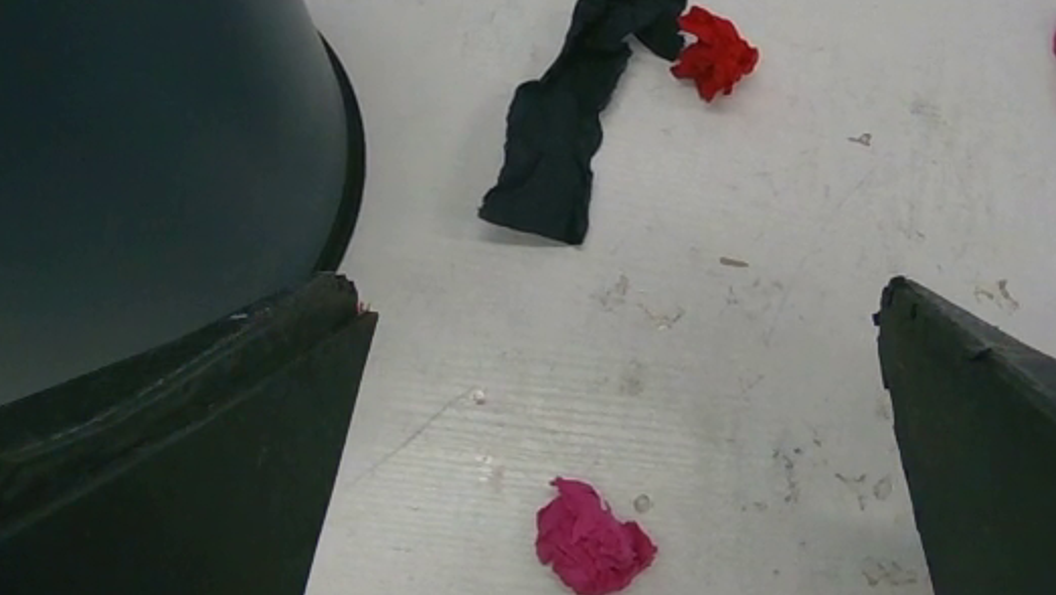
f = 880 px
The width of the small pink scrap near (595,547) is 1.1 inches.
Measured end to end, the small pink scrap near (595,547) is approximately 1.6 inches.
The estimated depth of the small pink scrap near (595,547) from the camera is 12.6 inches.
